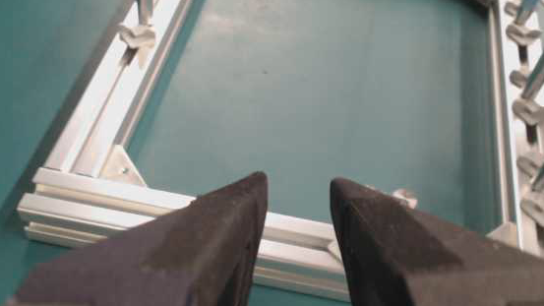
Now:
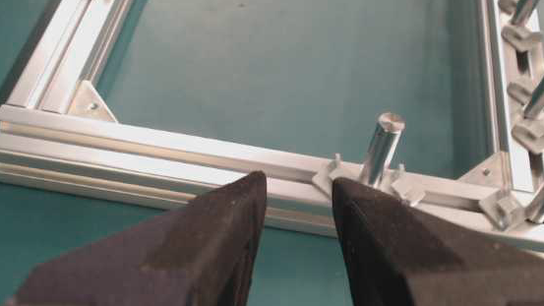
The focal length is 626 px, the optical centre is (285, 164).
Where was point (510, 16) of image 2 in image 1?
[520, 89]
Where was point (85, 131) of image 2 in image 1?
[115, 194]
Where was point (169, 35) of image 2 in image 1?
[196, 101]
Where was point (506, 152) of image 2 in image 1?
[514, 223]
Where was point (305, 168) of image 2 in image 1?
[320, 235]
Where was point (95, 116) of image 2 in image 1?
[126, 180]
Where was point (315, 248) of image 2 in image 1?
out of view
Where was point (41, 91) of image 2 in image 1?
[76, 155]
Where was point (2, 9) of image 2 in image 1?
[41, 72]
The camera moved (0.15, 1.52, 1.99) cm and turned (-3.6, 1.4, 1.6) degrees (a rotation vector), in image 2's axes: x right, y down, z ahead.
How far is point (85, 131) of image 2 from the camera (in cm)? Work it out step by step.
Same point in image 1: (115, 194)
Lens distortion: small
Corrected for the turn = (115, 194) rotated by (3.6, -1.4, -1.6) degrees = (99, 160)
Disparity in y = 160 - 131 = 29 px
Pixels from centre = 160 - 164 = -4 px
Depth = (focal length × move down - pixels from centre × move ahead) / disparity = (626 × 1.52 - (-4) × 1.99) / 29 = (951.52 - (-7.96)) / 29 = 959.48 / 29 = 33.1 cm
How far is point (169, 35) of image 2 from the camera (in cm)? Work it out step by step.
Same point in image 1: (196, 101)
Lens distortion: small
Corrected for the turn = (196, 101) rotated by (3.6, -1.4, -1.6) degrees = (177, 63)
Disparity in y = 63 - 35 = 28 px
Pixels from centre = 63 - 164 = -101 px
Depth = (focal length × move down - pixels from centre × move ahead) / disparity = (626 × 1.52 - (-101) × 1.99) / 28 = (951.52 - (-200.99)) / 28 = 1152.51 / 28 = 41.2 cm
